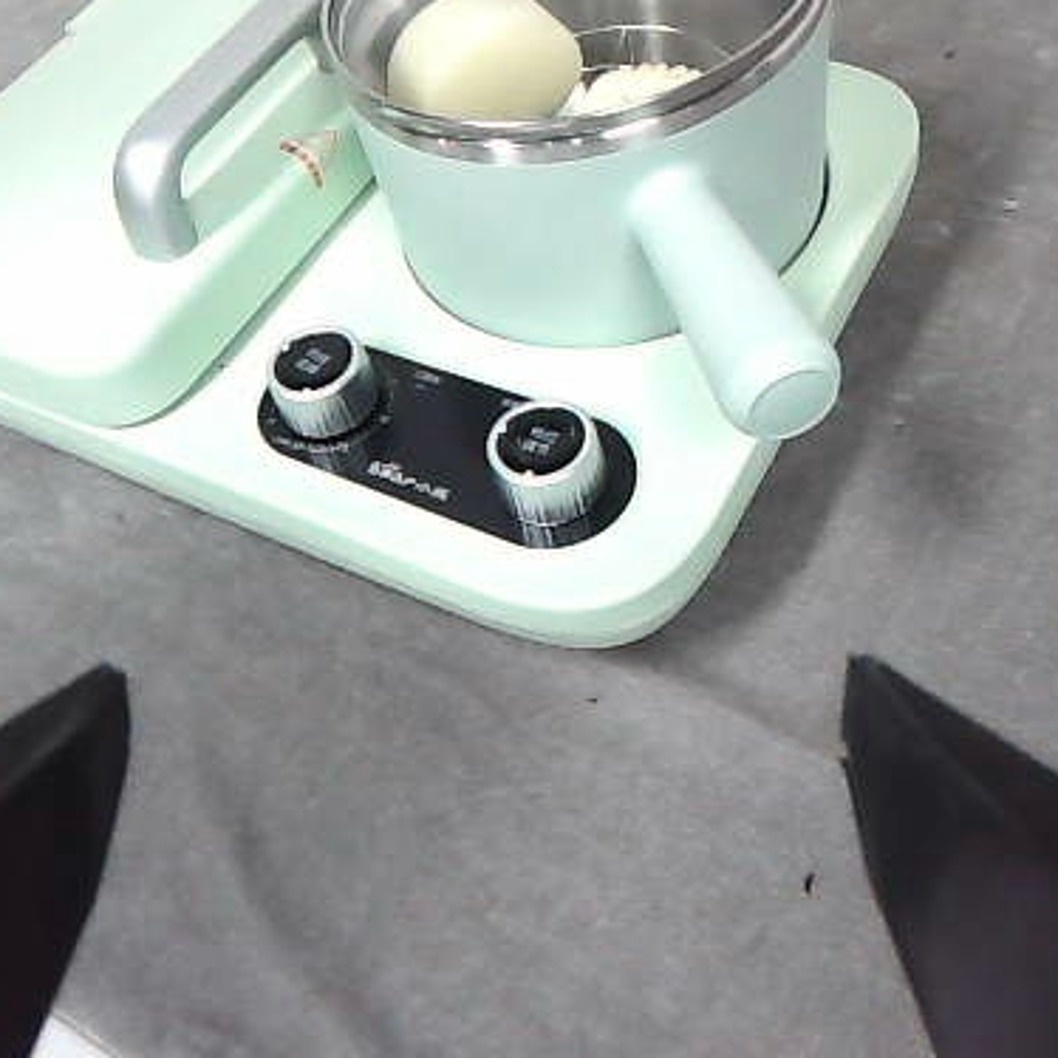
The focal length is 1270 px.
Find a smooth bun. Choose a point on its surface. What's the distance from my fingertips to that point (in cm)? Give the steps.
Where the fingertips would meet: at (493, 704), depth ≈ 12.3 cm
Smooth bun: at (482, 55), depth ≈ 42.0 cm
Forward = object depth - fingertip depth = 42.0 - 12.3 = 29.7 cm
Right of the fingertips ≈ -0.1 cm
Down from the fingertips ≈ -14.3 cm
Total distance = √(forward² + right² + down²) = √(29.7² + (-0.1)² + (-14.3)²) = 33.0 cm
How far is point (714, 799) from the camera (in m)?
0.368
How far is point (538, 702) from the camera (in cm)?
39.9
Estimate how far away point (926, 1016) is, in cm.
10.5
